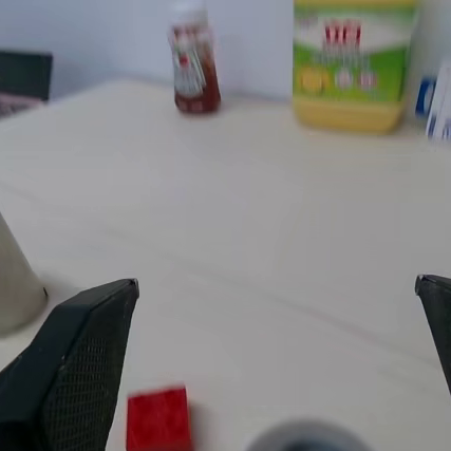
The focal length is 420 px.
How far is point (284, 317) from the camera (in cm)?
28.2
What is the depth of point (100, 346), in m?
0.077
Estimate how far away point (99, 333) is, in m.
0.076
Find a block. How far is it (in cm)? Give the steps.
Location: (158, 416)
Edge pixels: (127, 432), (189, 420)
Size in pixels = √((189 - 127)² + (432 - 420)²) = 63 px
True size ≈ 3.0 cm
Distance from the camera = focal length × true size / size in pixels = 420 × 3.0 / 63 = 20.0 cm
